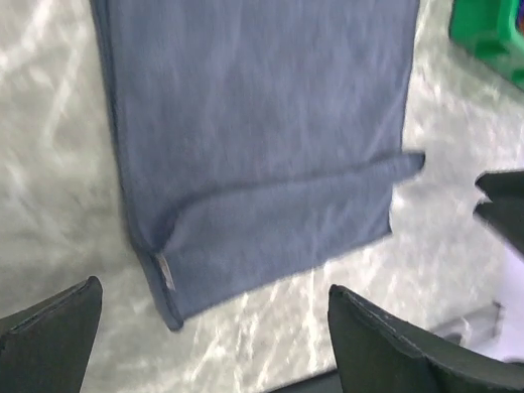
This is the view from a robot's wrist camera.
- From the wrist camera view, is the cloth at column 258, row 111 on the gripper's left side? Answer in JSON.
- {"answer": false}
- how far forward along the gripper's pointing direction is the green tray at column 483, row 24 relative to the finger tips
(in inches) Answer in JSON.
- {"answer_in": 13.1}
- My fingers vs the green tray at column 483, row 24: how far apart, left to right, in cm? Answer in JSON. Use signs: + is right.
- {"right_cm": 25.1}
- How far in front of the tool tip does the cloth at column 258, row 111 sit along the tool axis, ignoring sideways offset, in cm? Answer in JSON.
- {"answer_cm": 15.9}
